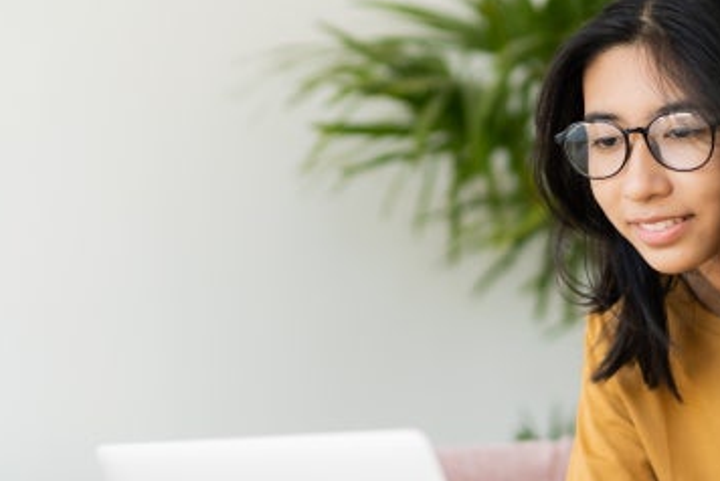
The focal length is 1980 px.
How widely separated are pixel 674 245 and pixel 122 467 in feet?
1.88

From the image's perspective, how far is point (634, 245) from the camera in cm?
179

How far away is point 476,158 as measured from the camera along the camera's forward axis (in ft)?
11.2

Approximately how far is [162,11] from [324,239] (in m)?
0.53

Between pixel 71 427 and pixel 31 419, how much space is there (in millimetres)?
77

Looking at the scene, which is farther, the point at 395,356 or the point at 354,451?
the point at 395,356

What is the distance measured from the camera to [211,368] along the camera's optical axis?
11.8ft

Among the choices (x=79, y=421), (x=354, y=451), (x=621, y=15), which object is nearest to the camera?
(x=354, y=451)

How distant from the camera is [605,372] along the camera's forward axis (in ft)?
6.15

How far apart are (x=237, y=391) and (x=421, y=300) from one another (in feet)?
1.50

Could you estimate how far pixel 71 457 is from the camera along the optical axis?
11.2ft

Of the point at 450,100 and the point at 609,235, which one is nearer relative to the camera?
the point at 609,235

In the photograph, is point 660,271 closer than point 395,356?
Yes

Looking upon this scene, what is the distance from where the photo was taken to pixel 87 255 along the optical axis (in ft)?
11.4

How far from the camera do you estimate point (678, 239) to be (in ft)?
5.60

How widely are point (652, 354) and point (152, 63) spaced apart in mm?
1902

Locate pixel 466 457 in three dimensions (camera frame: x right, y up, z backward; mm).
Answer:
(142, -291, -2650)

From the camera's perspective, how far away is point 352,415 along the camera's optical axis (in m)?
3.78

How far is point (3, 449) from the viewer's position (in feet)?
11.0

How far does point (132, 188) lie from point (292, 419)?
0.54 meters

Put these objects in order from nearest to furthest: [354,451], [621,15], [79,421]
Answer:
[354,451]
[621,15]
[79,421]

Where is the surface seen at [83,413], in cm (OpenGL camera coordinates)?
(-48, -30, -345)

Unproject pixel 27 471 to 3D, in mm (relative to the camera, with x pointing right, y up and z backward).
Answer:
(-570, -396, -3383)
